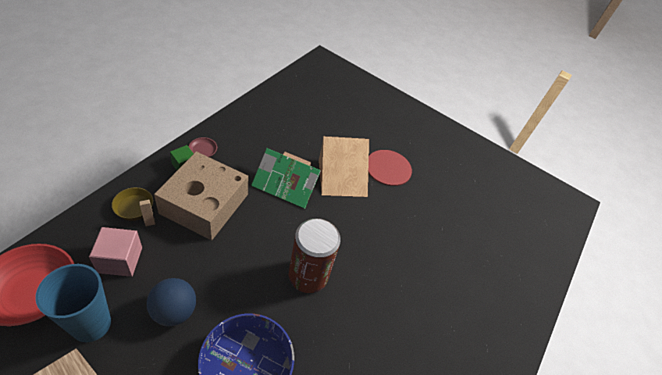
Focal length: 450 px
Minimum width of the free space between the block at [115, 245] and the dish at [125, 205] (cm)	4cm
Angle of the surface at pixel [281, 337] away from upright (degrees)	2°
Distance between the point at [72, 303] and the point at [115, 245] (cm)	9cm
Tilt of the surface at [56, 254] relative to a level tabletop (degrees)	56°
